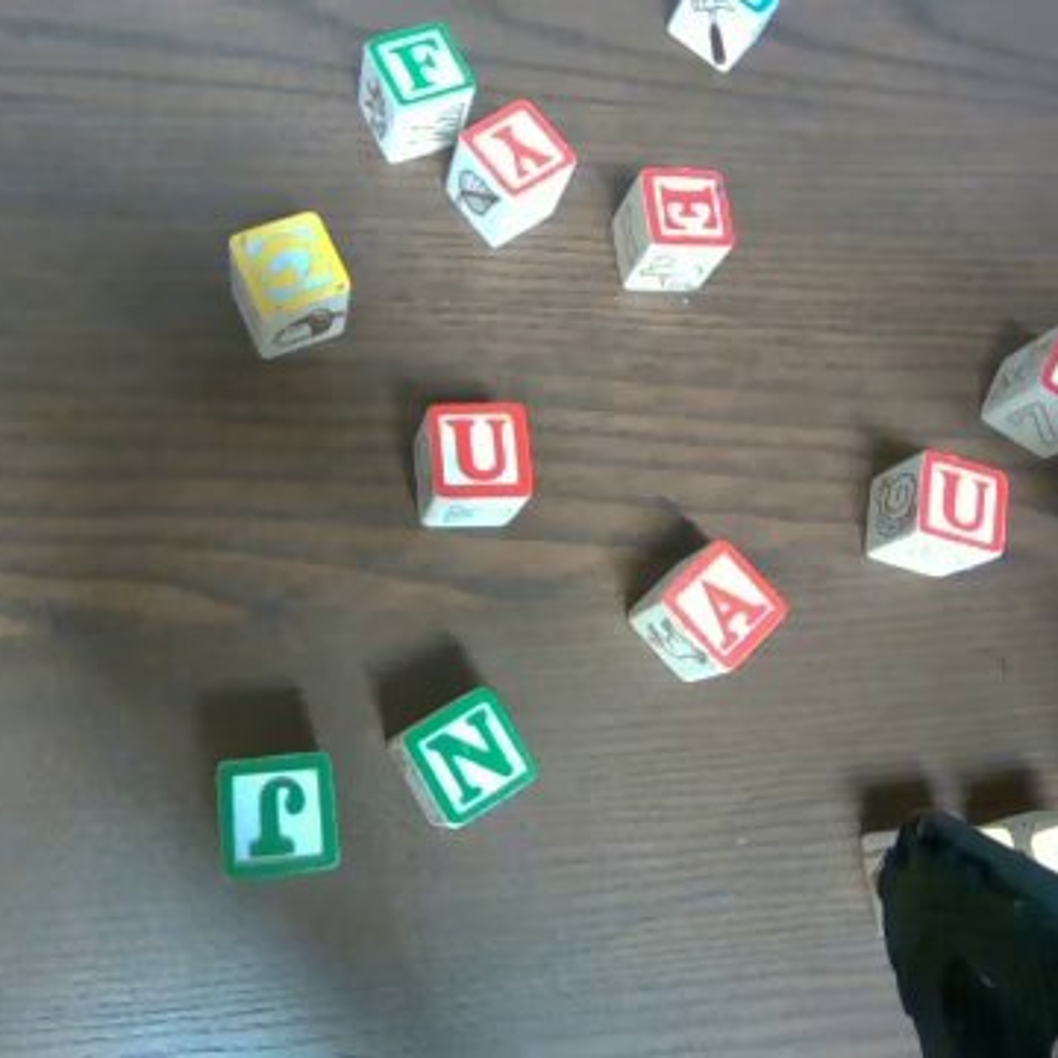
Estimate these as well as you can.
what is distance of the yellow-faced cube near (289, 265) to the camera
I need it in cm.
Close to 29.6 centimetres.
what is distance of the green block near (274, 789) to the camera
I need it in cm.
Close to 25.3 centimetres.
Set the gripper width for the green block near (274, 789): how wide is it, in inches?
My estimate is 1.2 inches.
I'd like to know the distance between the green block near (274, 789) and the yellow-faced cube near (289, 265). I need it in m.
About 0.156 metres, straight-line.
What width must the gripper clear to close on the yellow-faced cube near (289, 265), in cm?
About 3.5 centimetres, judging by the image.
